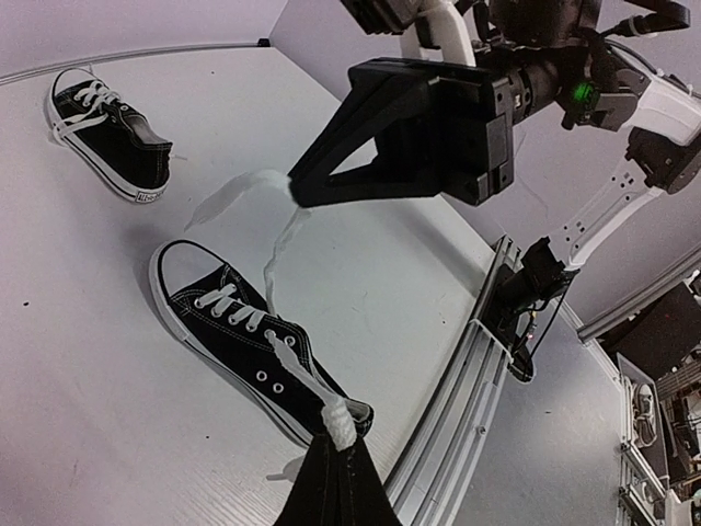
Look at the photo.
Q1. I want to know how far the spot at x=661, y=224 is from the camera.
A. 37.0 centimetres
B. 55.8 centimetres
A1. B.

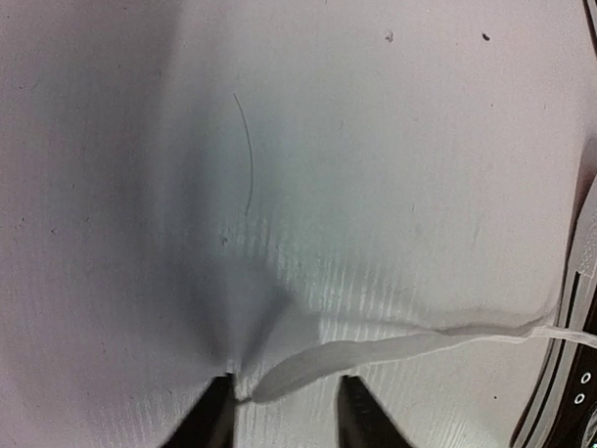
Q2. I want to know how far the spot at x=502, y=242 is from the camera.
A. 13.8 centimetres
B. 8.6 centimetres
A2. A.

